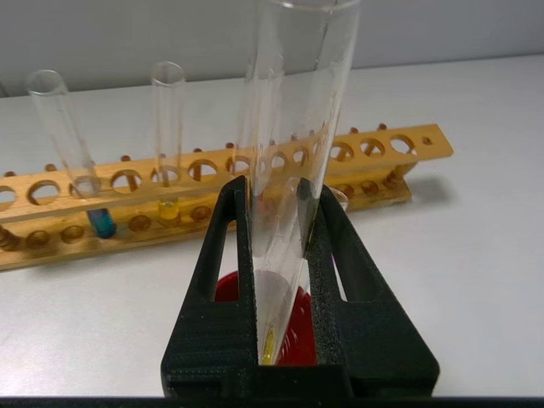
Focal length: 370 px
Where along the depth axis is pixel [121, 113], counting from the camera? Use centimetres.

I'd estimate 41.7 cm.

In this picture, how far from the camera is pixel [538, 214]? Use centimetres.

I'd say 43.7 cm.

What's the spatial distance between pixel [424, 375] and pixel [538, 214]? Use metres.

Roughly 0.461 m.

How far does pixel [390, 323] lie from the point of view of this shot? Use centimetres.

Somewhere near 7.7 cm.

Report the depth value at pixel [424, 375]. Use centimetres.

That's 6.7 cm.

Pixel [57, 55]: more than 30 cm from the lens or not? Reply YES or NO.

YES.

